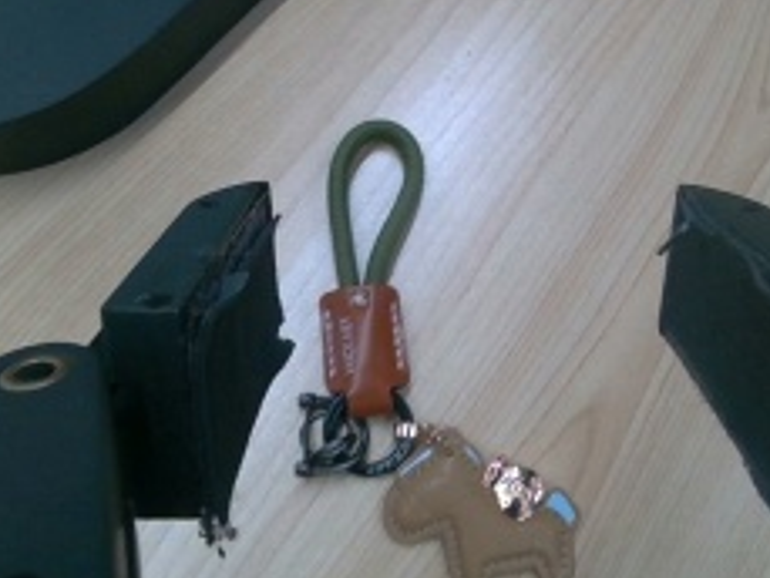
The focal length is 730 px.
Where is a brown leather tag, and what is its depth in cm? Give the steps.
Pixel: (361, 310)
Endpoints: (361, 286), (369, 414)
Span in pixels = √((369 − 361)² + (414 − 286)²) = 128 px
Real span ≈ 3.9 cm
Depth = focal length × real span / span in pixels = 730 × 3.9 / 128 = 22.2 cm
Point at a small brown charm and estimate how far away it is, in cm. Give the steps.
Pixel: (469, 502)
Endpoints: (393, 480), (572, 574)
Span in pixels = √((572 − 393)² + (574 − 480)²) = 202 px
Real span ≈ 5.8 cm
Depth = focal length × real span / span in pixels = 730 × 5.8 / 202 = 21.0 cm
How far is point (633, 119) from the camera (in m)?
0.272
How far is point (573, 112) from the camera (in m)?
0.272
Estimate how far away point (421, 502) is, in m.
0.214
